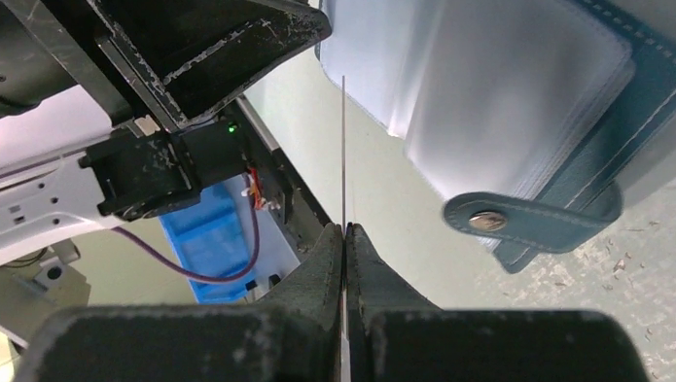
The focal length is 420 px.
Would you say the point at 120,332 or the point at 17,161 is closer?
the point at 120,332

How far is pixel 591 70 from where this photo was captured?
0.11 meters

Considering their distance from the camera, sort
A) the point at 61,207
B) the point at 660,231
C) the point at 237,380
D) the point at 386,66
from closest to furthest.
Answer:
the point at 237,380
the point at 660,231
the point at 386,66
the point at 61,207

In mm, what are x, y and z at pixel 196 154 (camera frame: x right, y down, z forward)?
(-143, -38, 426)

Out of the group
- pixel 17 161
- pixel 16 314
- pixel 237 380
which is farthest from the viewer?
pixel 17 161

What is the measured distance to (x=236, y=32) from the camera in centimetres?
17.8

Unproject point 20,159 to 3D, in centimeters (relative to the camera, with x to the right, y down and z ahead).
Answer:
(-64.4, -6.3, 85.3)

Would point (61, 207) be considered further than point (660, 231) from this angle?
Yes

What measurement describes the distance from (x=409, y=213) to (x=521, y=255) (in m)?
0.08

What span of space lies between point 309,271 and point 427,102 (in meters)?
0.10

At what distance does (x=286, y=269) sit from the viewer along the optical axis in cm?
56.4

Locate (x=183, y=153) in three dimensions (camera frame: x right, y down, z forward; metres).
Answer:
(-0.154, -0.038, 0.418)

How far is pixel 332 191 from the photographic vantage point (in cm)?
32.4

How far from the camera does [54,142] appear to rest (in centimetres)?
84.7

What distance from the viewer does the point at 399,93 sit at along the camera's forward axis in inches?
7.11

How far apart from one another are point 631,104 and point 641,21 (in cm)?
2.1

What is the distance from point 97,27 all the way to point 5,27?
3.3 cm

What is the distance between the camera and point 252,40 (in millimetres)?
183

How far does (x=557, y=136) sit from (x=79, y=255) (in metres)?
0.97

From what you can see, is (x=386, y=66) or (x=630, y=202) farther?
(x=386, y=66)

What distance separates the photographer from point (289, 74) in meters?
0.31

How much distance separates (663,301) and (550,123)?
0.218ft

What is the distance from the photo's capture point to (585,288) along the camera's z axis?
0.15 metres
